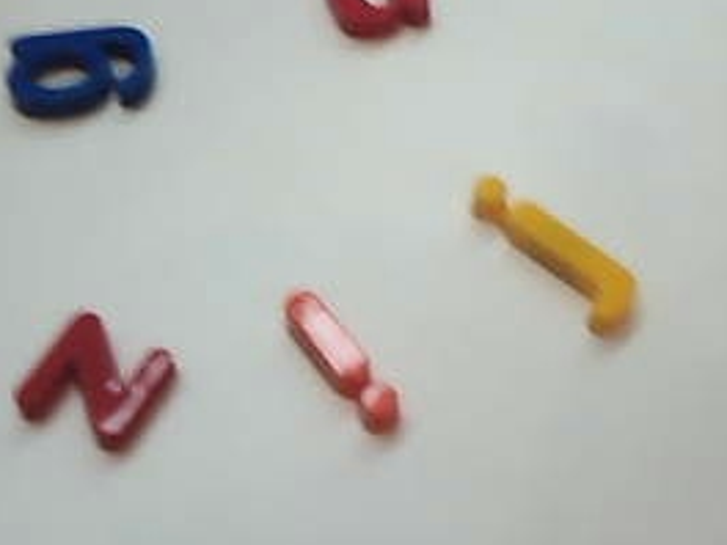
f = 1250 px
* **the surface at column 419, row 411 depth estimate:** 22.8 centimetres
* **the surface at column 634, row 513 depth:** 21.5 centimetres
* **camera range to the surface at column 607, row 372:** 23.1 centimetres
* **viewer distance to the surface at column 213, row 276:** 24.7 centimetres
